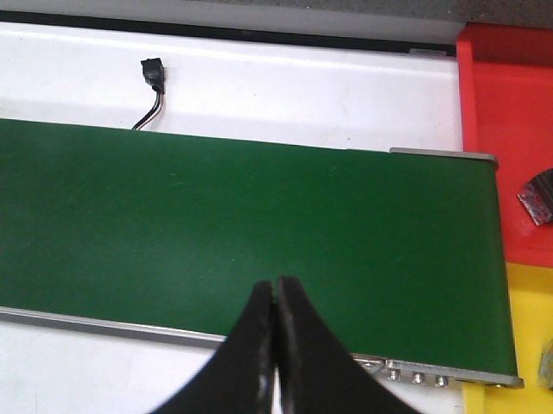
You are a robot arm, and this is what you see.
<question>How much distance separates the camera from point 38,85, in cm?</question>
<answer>I'd estimate 46.3 cm.</answer>
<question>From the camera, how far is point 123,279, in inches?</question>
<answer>Point 123,279 sits about 11.3 in away.</answer>
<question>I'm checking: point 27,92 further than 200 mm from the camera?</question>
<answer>yes</answer>
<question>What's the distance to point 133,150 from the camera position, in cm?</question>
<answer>About 33.4 cm from the camera.</answer>
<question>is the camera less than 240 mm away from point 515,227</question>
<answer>no</answer>
